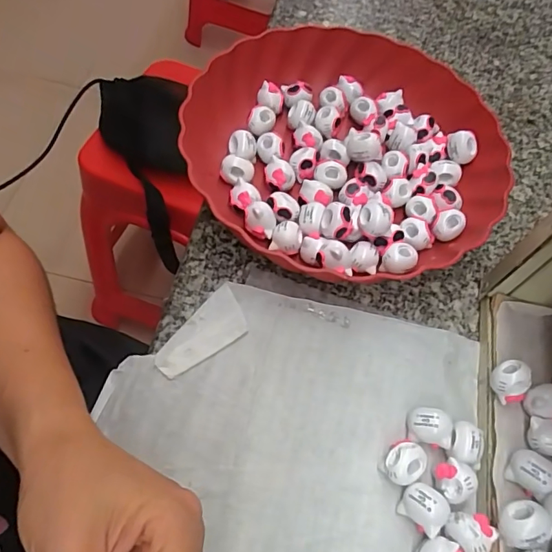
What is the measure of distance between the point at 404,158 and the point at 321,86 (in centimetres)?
11.1

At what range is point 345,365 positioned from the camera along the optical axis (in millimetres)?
312

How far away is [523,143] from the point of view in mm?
445

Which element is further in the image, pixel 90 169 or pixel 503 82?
pixel 90 169

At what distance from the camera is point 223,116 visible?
15.10 inches

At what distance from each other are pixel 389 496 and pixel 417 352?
0.300 feet

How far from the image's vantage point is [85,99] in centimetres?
78.0

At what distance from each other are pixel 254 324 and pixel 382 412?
99 mm

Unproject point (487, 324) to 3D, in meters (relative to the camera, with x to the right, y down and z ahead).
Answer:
(0.147, 0.034, 0.332)

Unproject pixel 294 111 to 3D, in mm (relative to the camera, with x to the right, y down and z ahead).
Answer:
(16, -140, 405)

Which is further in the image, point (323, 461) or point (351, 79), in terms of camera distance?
point (351, 79)

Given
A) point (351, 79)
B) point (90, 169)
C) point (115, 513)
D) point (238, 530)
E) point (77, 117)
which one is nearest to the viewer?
point (115, 513)

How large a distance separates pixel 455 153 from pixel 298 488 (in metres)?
0.284

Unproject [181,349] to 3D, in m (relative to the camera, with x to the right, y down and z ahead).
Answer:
(-0.061, 0.047, 0.305)

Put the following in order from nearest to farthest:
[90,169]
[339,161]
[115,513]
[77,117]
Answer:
[115,513] → [339,161] → [90,169] → [77,117]

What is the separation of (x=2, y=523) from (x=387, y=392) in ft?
0.812

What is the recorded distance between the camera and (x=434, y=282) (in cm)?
35.7

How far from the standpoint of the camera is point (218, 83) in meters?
0.377

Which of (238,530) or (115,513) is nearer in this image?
(115,513)

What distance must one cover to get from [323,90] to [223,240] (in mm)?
179

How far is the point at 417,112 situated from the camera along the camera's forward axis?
412mm

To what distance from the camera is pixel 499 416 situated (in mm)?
291

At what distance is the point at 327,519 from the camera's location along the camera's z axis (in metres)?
0.266
